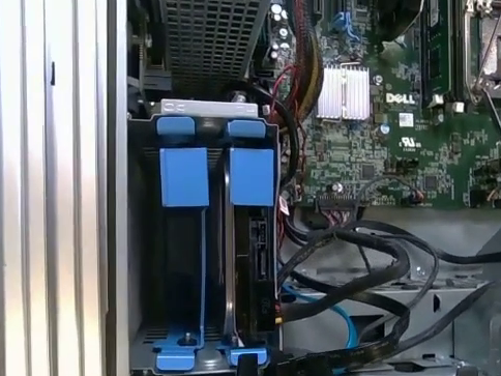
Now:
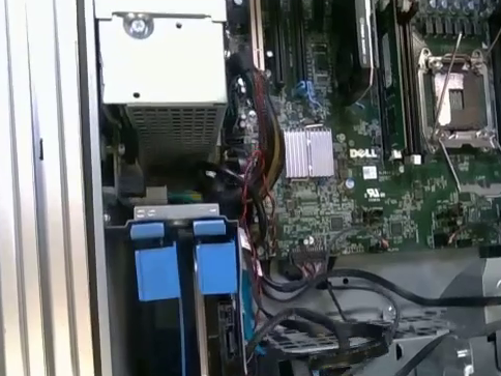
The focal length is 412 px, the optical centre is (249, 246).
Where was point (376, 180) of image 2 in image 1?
[412, 129]
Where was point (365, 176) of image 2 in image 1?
[401, 123]
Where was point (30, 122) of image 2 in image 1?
[42, 46]
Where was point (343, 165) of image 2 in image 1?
[378, 109]
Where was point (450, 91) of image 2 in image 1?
[498, 38]
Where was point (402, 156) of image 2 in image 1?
[443, 102]
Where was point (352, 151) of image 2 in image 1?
[389, 96]
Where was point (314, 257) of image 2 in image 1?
[342, 205]
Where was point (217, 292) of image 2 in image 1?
[251, 204]
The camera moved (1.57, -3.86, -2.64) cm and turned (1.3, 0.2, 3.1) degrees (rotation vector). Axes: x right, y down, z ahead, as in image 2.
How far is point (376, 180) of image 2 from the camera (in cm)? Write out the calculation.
In image 1: (412, 129)
Lens distortion: small
With the camera's turn undone = (412, 129) rotated by (-1.3, -0.2, -3.1) degrees = (403, 131)
Shift in y = 131 - 180 = -49 px
Pixels from centre = 131 - 246 = -115 px
Depth = (focal length * move down - pixels from centre * move ahead) / shift = (412 * (-3.86) - (-115) * (-2.64)) / (-49) = (-1590.32 - 303.6) / (-49) = -1893.92 / (-49) = 38.7 cm
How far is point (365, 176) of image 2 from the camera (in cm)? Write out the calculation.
In image 1: (401, 123)
Lens distortion: small
With the camera's turn undone = (401, 123) rotated by (-1.3, -0.2, -3.1) degrees = (392, 125)
Shift in y = 125 - 176 = -51 px
Pixels from centre = 125 - 246 = -121 px
Depth = (focal length * move down - pixels from centre * move ahead) / shift = (412 * (-3.86) - (-121) * (-2.64)) / (-51) = (-1590.32 - 319.44) / (-51) = -1909.76 / (-51) = 37.4 cm
